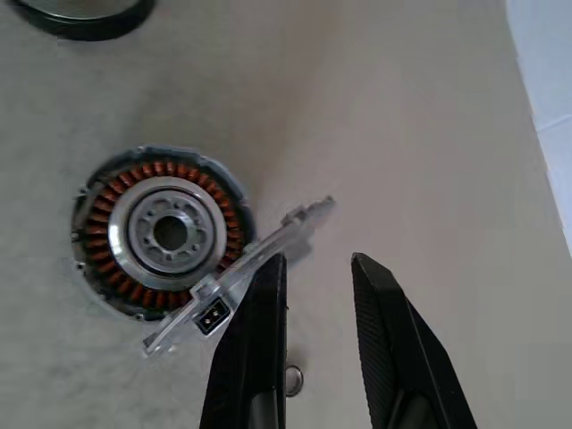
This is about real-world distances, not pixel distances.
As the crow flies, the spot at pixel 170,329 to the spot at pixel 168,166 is 3 inches.
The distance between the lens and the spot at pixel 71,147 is 7 inches.
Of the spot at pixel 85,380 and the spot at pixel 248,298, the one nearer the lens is the spot at pixel 248,298.
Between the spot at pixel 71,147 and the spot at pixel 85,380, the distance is 5 inches.
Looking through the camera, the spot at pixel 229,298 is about 5 inches away.
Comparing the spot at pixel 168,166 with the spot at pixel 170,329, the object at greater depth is the spot at pixel 168,166.
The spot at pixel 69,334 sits 7 inches from the camera.
